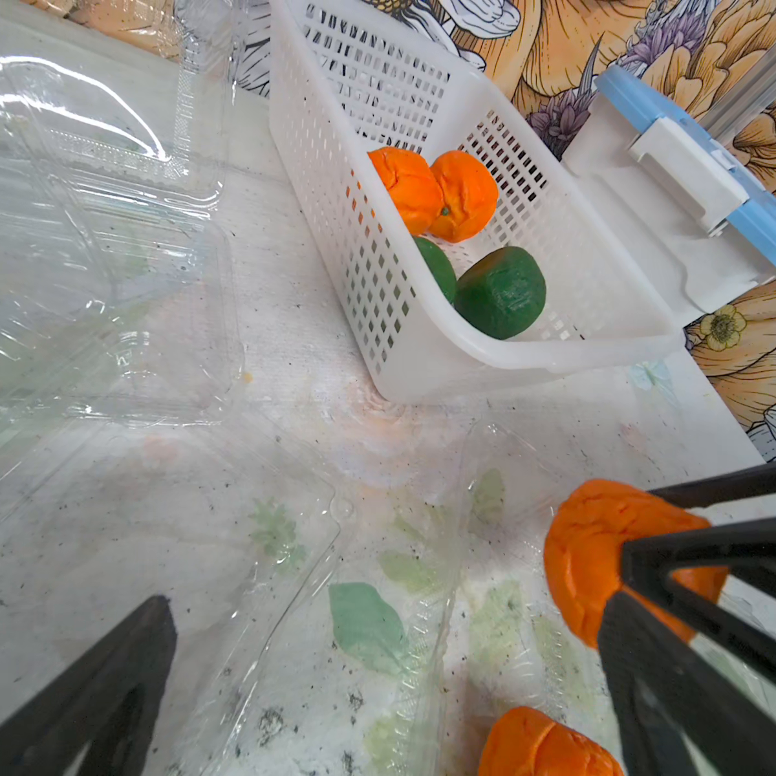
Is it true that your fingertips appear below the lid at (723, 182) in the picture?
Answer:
Yes.
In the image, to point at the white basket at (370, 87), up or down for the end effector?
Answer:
In the picture, up.
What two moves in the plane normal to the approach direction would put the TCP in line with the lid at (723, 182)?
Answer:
26.7 centimetres right and 6.0 centimetres up.
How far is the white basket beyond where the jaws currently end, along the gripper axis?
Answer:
Around 39.8 centimetres forward.
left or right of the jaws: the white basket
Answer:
The white basket? left.
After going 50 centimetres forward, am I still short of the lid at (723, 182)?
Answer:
no
